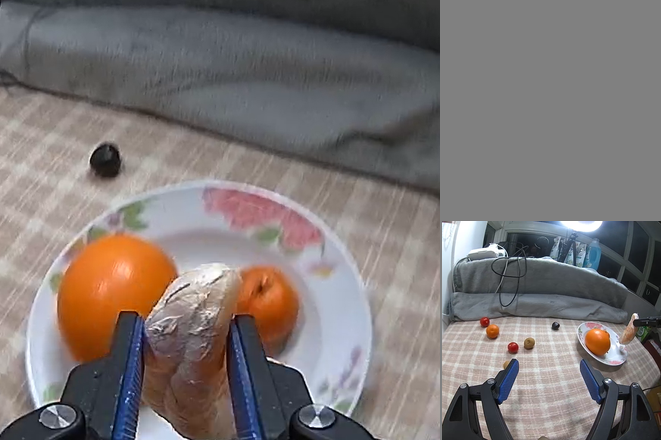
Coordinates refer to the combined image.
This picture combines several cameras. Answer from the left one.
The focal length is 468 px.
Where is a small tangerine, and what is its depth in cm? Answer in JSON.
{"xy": [272, 303], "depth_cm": 22.1}
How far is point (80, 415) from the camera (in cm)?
7.8
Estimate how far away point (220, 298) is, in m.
0.120
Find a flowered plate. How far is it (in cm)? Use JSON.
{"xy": [328, 277], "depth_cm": 23.5}
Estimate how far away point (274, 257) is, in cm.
25.7
